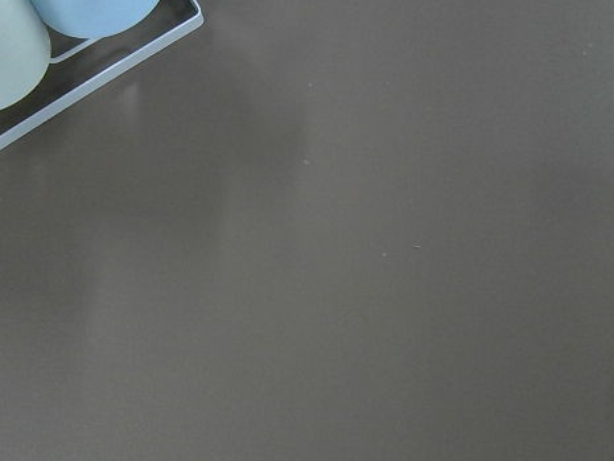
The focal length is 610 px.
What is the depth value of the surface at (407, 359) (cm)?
About 38.7 cm.

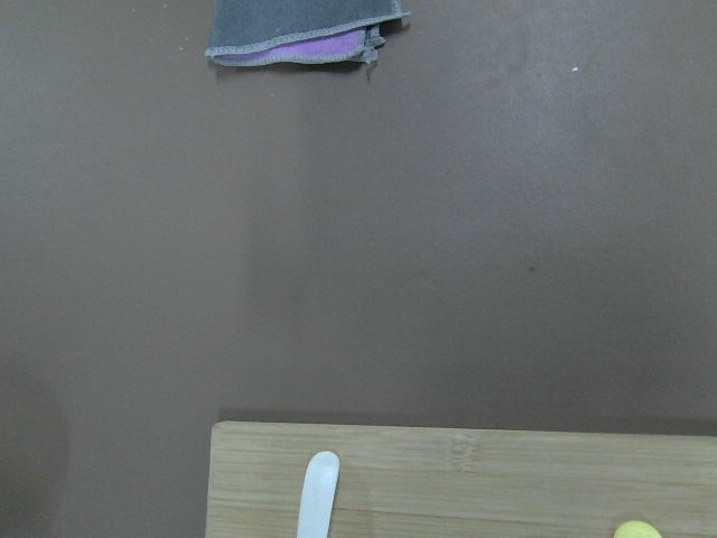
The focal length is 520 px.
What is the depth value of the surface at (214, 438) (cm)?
About 30.1 cm.

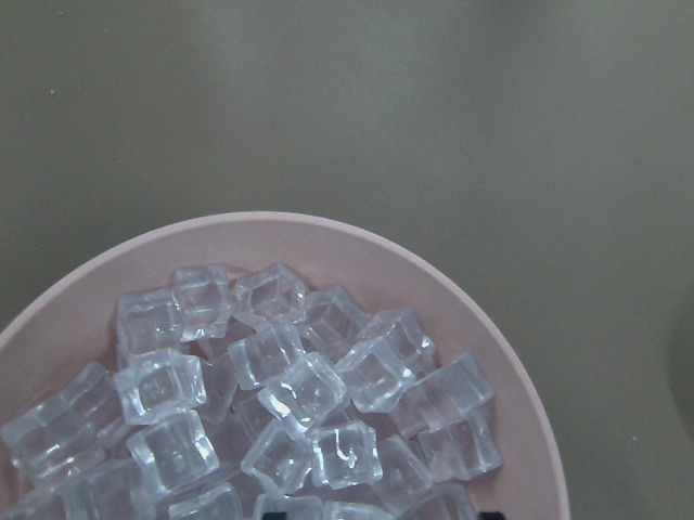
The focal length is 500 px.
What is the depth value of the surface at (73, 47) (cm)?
About 30.3 cm.

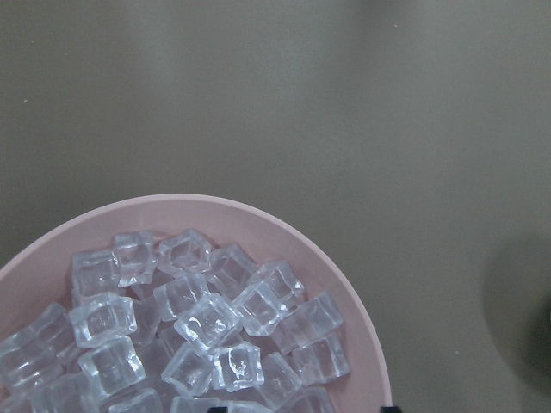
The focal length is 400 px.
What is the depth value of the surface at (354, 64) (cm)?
About 39.2 cm.

